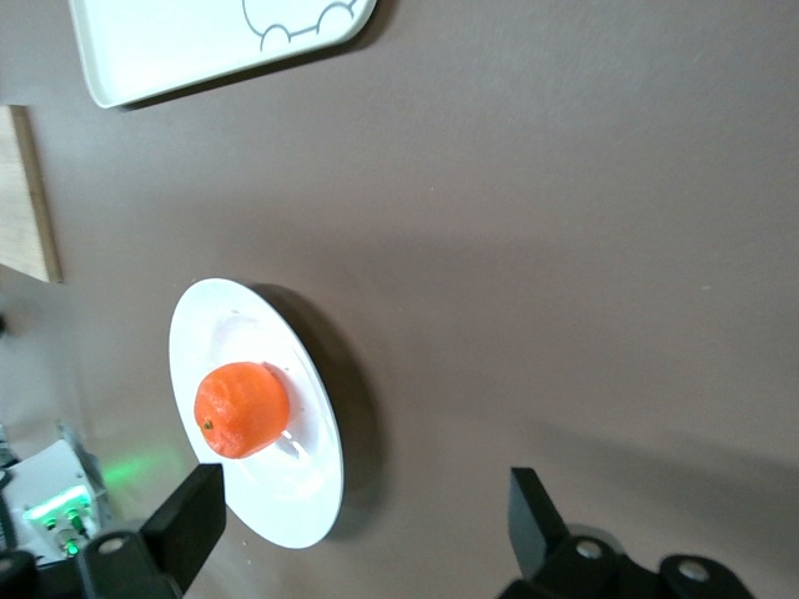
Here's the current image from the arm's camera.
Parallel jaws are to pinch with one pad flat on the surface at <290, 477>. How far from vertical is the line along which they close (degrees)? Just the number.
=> 20
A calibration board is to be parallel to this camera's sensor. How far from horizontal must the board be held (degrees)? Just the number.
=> 42
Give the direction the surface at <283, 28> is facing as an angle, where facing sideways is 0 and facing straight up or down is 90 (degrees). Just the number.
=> 87
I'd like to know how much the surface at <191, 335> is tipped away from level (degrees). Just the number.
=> 22
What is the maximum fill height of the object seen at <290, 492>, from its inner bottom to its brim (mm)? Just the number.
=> 26
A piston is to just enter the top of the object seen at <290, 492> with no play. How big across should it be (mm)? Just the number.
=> 209
